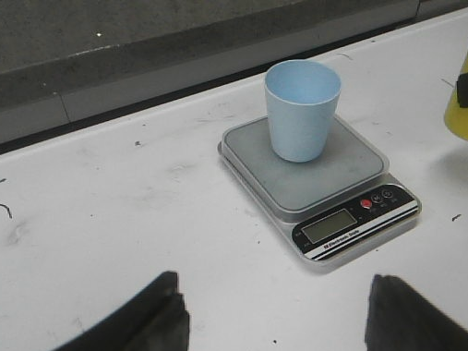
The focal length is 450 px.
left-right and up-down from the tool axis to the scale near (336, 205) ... 5.9cm right, then 9.1cm down
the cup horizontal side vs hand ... Right
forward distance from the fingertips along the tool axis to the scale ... 33.0cm
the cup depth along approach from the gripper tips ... 37.8cm
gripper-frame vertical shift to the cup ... 1.9cm up
